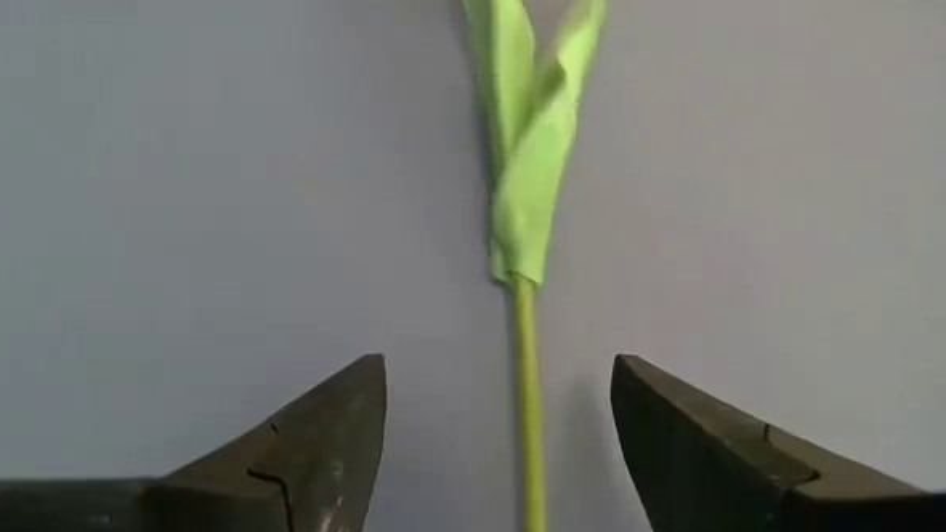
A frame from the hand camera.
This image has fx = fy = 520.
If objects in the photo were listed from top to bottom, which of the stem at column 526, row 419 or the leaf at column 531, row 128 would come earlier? The leaf
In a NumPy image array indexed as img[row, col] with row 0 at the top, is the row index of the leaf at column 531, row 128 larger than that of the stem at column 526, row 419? No
